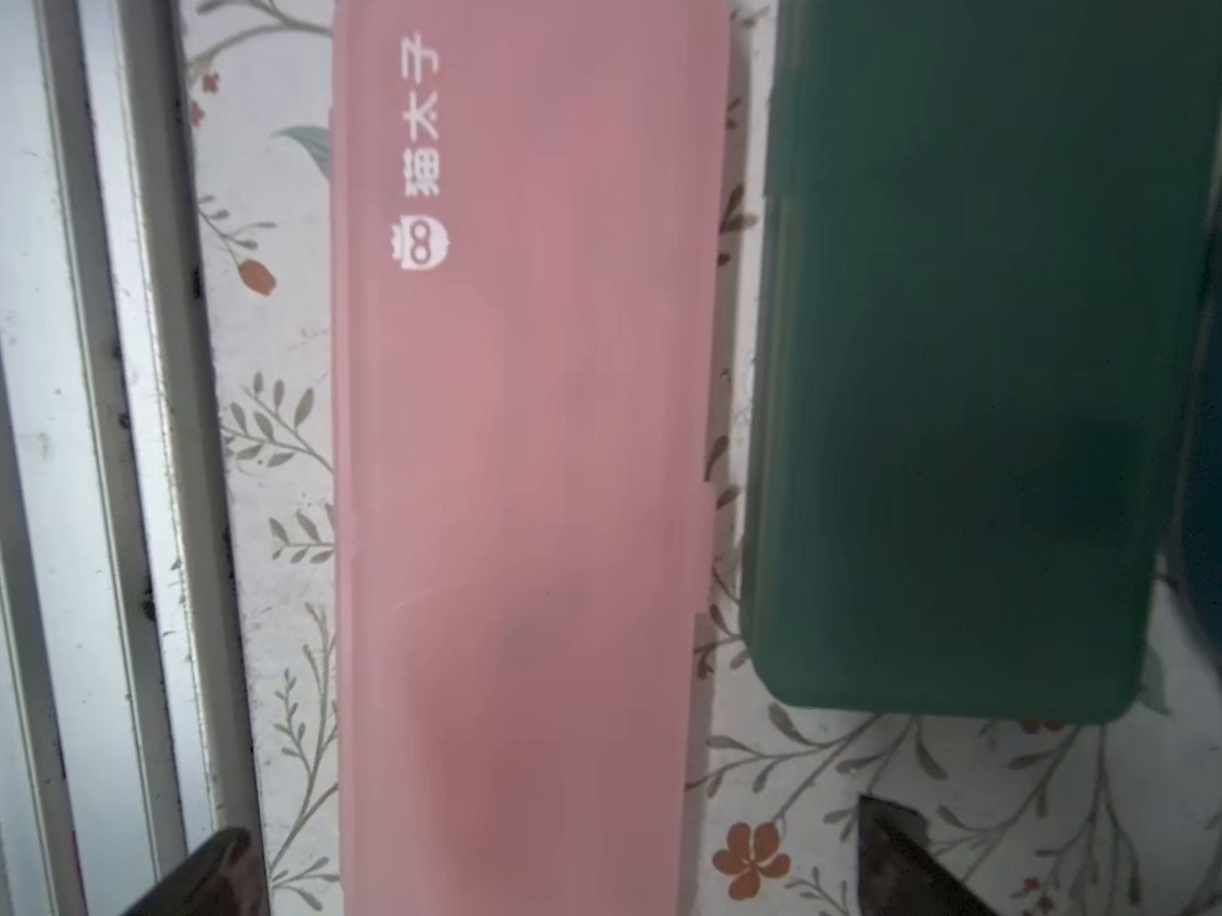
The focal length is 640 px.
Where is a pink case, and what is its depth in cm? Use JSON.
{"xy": [530, 63], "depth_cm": 11.7}
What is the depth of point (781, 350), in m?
0.12
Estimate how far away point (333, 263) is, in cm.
12.8
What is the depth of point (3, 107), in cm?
14.1
